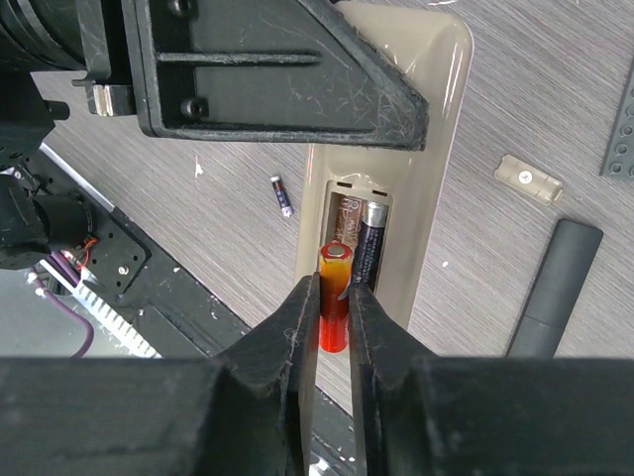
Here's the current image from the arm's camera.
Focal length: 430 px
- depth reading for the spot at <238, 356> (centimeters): 8.2
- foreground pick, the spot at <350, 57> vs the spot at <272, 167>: spot at <350, 57>
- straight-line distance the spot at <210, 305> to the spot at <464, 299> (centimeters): 27.3
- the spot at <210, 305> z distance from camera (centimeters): 48.6
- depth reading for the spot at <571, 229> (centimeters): 36.2
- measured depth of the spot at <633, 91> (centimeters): 33.6
